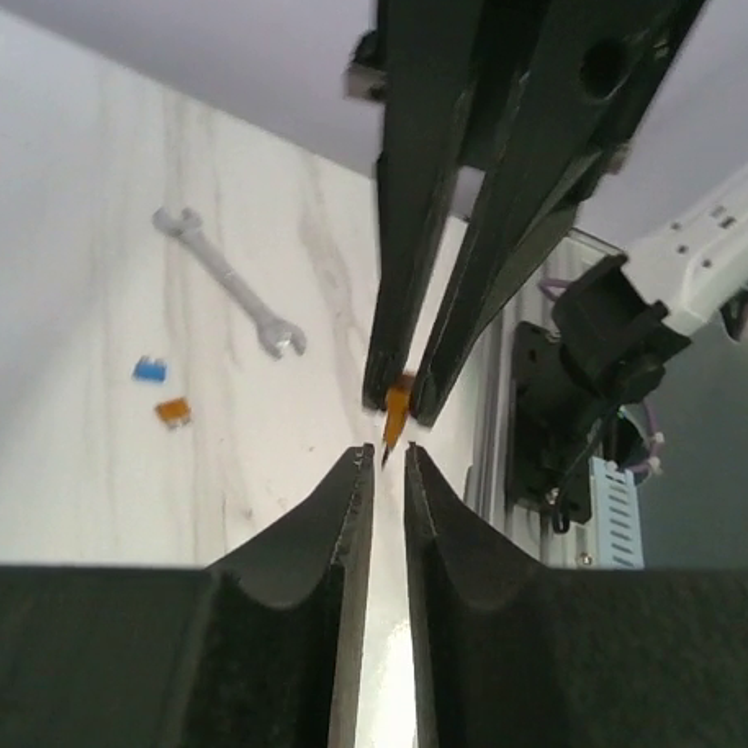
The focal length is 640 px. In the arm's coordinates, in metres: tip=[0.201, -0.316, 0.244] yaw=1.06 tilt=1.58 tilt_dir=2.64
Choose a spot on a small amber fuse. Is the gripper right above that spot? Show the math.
Small amber fuse: pixel (396, 400)
Spot straight below the gripper: (191, 700)
Offset right in the image ≈ 0.004 m
Offset up in the image ≈ 0.010 m
Image right, in the arm's axes = (cos(yaw), sin(yaw)) = (cos(1.06), sin(1.06)) = (0.489, 0.872)
Image up, in the arm's axes = (-sin(yaw), cos(yaw)) = (-0.872, 0.489)
Move = offset right × image right + offset up × image up = 0.004 × (0.489, 0.872) + 0.010 × (-0.872, 0.489) = (-0.007, 0.008) m
Target = tip + move = (0.201, -0.316) + (-0.007, 0.008) = (0.194, -0.308) m
Length of the move = √((-0.007)² + 0.008²) = 0.011 m
Lined up (within 0.02 m)? 0.011 < 0.02, so yes
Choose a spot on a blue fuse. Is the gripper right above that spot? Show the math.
Blue fuse: pixel (149, 370)
Spot straight below the gripper: (191, 700)
Offset right in the image ≈ -0.066 m
Offset up in the image ≈ 0.194 m
Image right, in the arm's axes = (cos(yaw), sin(yaw)) = (cos(1.06), sin(1.06)) = (0.489, 0.872)
Image up, in the arm's axes = (-sin(yaw), cos(yaw)) = (-0.872, 0.489)
Move = offset right × image right + offset up × image up = -0.066 × (0.489, 0.872) + 0.194 × (-0.872, 0.489) = (-0.201, 0.037) m
Target = tip + move = (0.201, -0.316) + (-0.201, 0.037) = (0.000, -0.279) m
Length of the move = √((-0.201)² + 0.037²) = 0.204 m
Lined up (within 0.02 m)? 0.204 ≥ 0.02, so no
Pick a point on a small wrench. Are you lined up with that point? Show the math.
Small wrench: pixel (277, 333)
Spot straight below the gripper: (191, 700)
Offset right in the image ≈ 0.011 m
Offset up in the image ≈ 0.254 m
Image right, in the arm's axes = (cos(yaw), sin(yaw)) = (cos(1.06), sin(1.06)) = (0.489, 0.872)
Image up, in the arm's axes = (-sin(yaw), cos(yaw)) = (-0.872, 0.489)
Move = offset right × image right + offset up × image up = 0.011 × (0.489, 0.872) + 0.254 × (-0.872, 0.489) = (-0.216, 0.134) m
Target = tip + move = (0.201, -0.316) + (-0.216, 0.134) = (-0.015, -0.182) m
Length of the move = √((-0.216)² + 0.134²) = 0.254 m
Lined up (within 0.02 m)? 0.254 ≥ 0.02, so no
